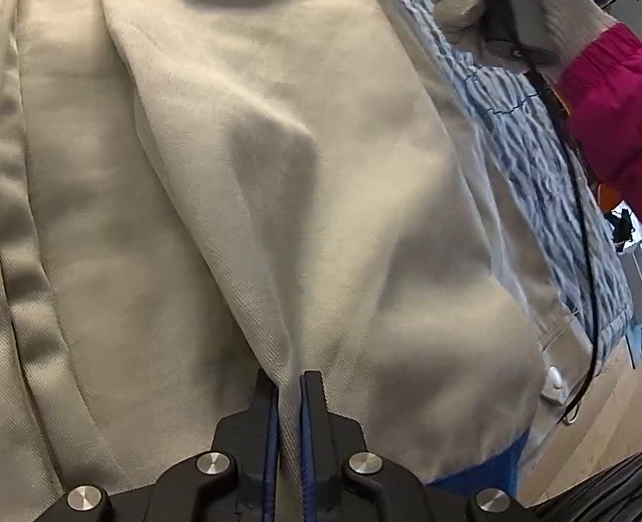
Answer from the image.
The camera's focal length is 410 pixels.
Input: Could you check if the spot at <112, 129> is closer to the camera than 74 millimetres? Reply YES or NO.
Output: NO
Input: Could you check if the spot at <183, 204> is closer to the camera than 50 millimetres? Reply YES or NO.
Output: NO
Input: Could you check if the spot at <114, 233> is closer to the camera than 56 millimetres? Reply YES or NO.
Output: NO
